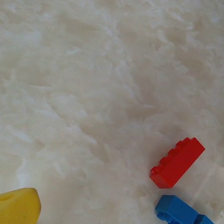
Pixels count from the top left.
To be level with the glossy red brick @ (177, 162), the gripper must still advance 11 cm.
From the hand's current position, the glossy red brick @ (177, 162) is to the right.
